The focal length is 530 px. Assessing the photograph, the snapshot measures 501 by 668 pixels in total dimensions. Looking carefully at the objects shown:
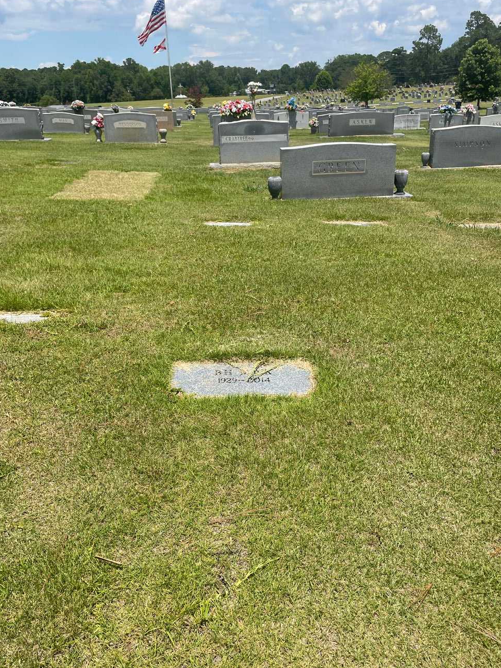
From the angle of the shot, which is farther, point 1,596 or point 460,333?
point 460,333

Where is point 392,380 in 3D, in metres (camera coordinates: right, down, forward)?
(1.08, 0.35, 4.03)

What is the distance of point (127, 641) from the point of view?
2.15 meters

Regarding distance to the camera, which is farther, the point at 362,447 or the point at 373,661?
the point at 362,447

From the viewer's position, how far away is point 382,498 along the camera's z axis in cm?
288

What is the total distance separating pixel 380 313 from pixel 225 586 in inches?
136

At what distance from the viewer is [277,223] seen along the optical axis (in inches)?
347

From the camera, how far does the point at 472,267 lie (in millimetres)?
6700

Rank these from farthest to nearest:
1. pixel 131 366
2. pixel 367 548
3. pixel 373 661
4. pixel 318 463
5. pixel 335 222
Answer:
pixel 335 222 → pixel 131 366 → pixel 318 463 → pixel 367 548 → pixel 373 661

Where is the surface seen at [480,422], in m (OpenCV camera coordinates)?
(1.54, 0.59, 3.54)

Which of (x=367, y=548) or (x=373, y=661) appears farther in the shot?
(x=367, y=548)

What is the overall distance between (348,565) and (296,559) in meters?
0.24

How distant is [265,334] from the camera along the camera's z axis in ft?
15.6

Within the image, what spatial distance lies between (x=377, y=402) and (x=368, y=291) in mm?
2305

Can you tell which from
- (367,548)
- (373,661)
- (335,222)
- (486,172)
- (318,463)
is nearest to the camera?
(373,661)

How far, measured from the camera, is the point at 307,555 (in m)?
2.53

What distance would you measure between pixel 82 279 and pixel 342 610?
4.80 metres

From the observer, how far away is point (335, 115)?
24.6 metres

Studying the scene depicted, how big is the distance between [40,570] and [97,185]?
1046cm

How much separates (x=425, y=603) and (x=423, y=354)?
2.45 metres

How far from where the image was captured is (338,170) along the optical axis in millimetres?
10858

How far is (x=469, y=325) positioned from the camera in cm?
497

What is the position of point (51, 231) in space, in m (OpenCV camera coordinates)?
(-2.99, -1.54, 7.98)
